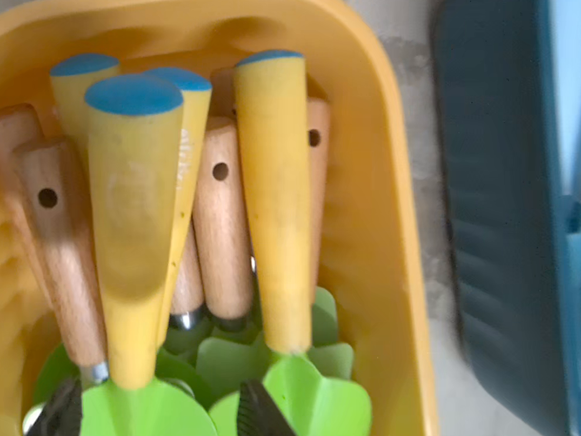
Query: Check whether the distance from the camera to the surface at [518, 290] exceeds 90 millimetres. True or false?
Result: true
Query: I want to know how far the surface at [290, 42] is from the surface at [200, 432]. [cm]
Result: ~14.7 centimetres
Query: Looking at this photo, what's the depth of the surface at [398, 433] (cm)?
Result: ~18.2 centimetres
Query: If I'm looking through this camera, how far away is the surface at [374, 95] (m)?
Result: ~0.146 metres
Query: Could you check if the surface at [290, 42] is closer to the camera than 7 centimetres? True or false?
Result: false
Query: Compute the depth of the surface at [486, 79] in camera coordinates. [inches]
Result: ~7.8 inches
